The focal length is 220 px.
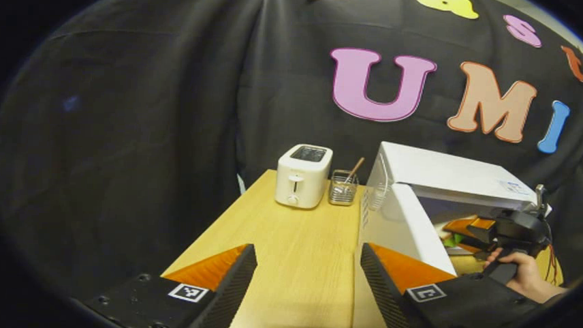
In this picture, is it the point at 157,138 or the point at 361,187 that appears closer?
the point at 157,138

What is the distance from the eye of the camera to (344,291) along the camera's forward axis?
1.059 feet

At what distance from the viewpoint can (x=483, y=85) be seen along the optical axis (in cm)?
43.5

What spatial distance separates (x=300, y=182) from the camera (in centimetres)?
53.8

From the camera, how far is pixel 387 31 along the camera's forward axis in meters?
0.494

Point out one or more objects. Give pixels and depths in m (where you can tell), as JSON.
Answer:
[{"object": "light wooden table", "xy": [298, 258], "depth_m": 0.407}, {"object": "white two-slot toaster", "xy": [302, 176], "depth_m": 0.531}, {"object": "white box-shaped microwave oven", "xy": [447, 189], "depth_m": 0.291}, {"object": "small wire-mesh basket", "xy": [342, 188]}]

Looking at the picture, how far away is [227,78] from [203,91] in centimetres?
10.7

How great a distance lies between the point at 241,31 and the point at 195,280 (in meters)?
0.745

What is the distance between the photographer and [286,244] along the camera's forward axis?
1.456ft

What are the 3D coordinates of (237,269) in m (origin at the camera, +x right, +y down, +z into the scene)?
(-0.031, 0.065, 0.105)

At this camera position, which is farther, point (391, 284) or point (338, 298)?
point (338, 298)

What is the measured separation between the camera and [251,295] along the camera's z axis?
303mm

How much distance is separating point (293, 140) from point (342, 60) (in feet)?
1.124

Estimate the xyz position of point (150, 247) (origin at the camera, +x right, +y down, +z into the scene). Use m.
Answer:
(-0.422, 0.275, 0.498)

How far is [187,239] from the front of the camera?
0.657 metres

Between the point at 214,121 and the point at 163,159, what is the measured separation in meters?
0.221

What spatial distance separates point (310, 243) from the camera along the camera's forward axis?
456 millimetres

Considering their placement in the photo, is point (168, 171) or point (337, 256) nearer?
point (337, 256)
